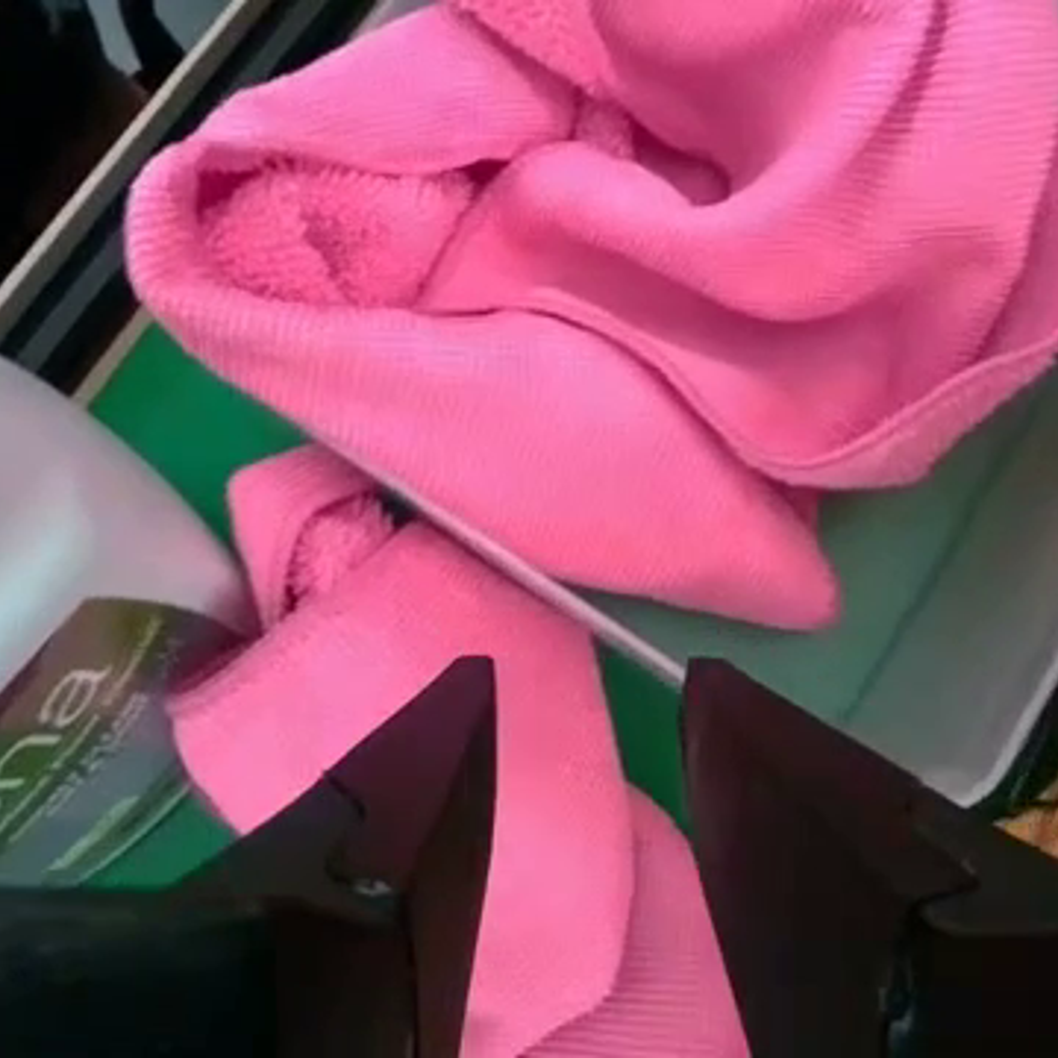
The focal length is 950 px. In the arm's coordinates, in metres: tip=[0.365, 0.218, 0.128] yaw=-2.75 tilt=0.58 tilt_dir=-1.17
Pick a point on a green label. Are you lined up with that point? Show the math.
Green label: at (57, 783)
Where the gripper would land: (529, 730)
Gap right in the image ~ -0.078 m
Gap up in the image ~ -0.009 m
Image right, in the arm's axes = (cos(yaw), sin(yaw)) = (cos(-2.75), sin(-2.75)) = (-0.924, -0.382)
Image up, in the arm's axes = (-sin(yaw), cos(yaw)) = (0.382, -0.924)
Move = gap right * image right + gap up * image up = -0.078 * (-0.924, -0.382) + (-0.009) * (0.382, -0.924) = (0.069, 0.038) m
New position = tip + move = (0.365, 0.218) + (0.069, 0.038) = (0.434, 0.256) m
Length of the move = sqrt(0.069**2 + 0.038**2) = 0.079 m
Lined up (within 0.02 m)? 0.079 >= 0.02, so no
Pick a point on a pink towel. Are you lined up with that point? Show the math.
Pink towel: at (636, 260)
Where the gripper would land: (529, 730)
Gap right in the image ~ 0.023 m
Gap up in the image ~ 0.093 m
Image right, in the arm's axes = (cos(yaw), sin(yaw)) = (cos(-2.75), sin(-2.75)) = (-0.924, -0.382)
Image up, in the arm's axes = (-sin(yaw), cos(yaw)) = (0.382, -0.924)
Move = gap right * image right + gap up * image up = 0.023 * (-0.924, -0.382) + 0.093 * (0.382, -0.924) = (0.014, -0.095) m
New position = tip + move = (0.365, 0.218) + (0.014, -0.095) = (0.379, 0.123) m
Length of the move = sqrt(0.014**2 + (-0.095)**2) = 0.096 m
Lined up (within 0.02 m)? 0.096 >= 0.02, so no
